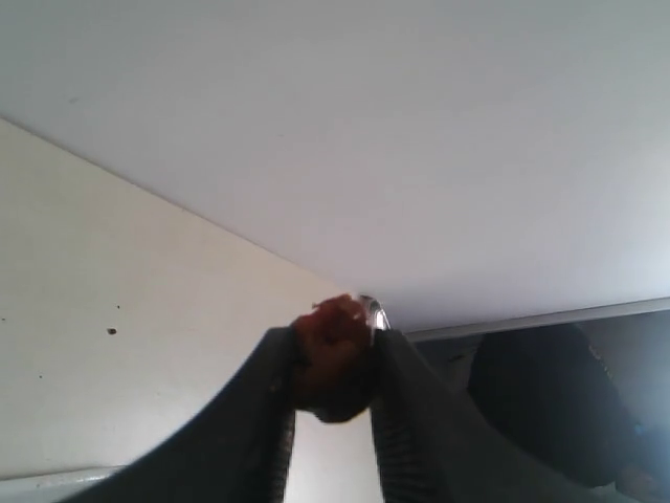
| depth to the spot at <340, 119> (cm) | 33.5 |
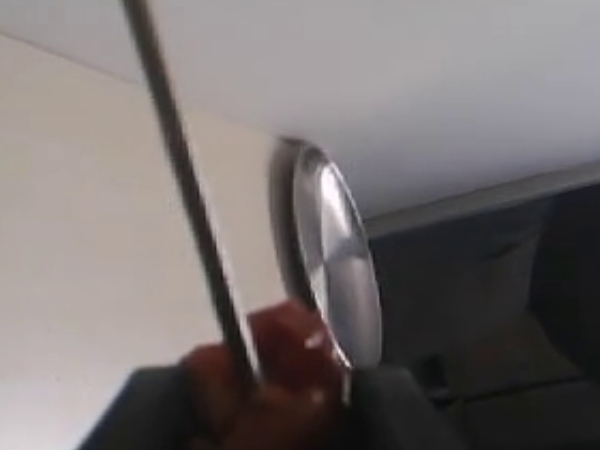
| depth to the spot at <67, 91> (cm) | 54.0 |
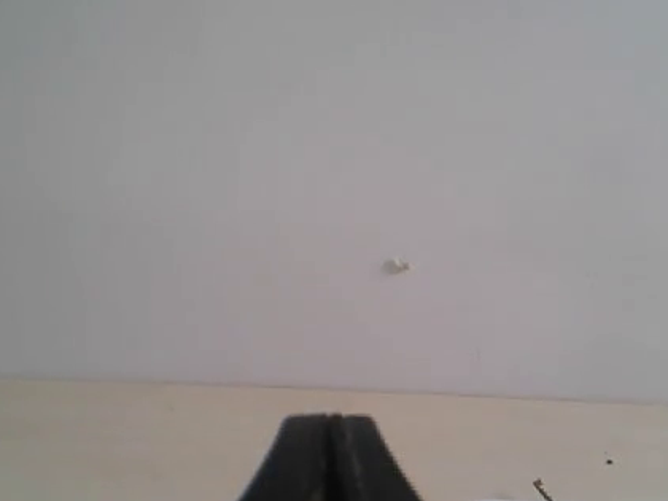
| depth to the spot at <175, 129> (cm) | 64.8 |
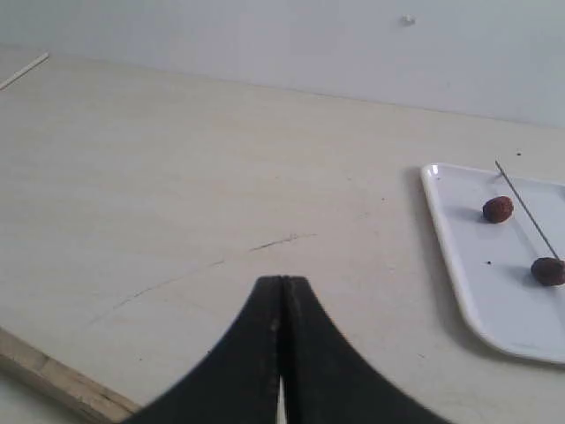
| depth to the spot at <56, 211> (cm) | 39.1 |
